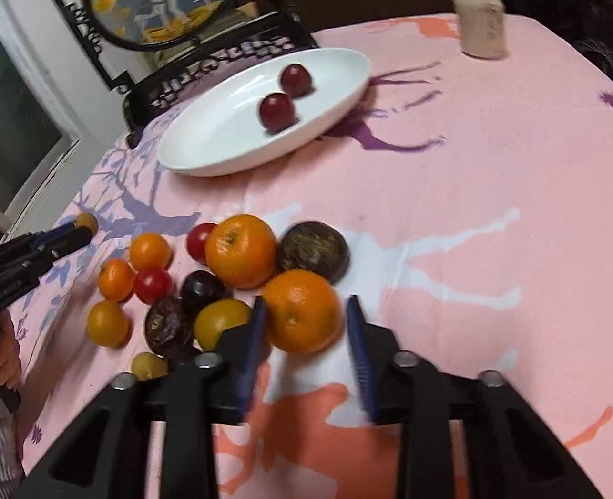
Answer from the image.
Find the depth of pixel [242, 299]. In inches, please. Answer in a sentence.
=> The distance between the lens and pixel [242, 299] is 7.1 inches.
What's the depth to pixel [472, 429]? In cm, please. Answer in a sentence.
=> The estimated depth of pixel [472, 429] from the camera is 6.1 centimetres.
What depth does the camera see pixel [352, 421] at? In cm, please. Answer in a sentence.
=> Pixel [352, 421] is at a depth of 11.9 centimetres.
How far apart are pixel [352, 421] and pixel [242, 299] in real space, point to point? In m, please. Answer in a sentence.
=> distance from pixel [352, 421] to pixel [242, 299] is roughly 0.100 metres
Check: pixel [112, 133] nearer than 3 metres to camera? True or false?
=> true
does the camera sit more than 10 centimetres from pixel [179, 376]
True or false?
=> false
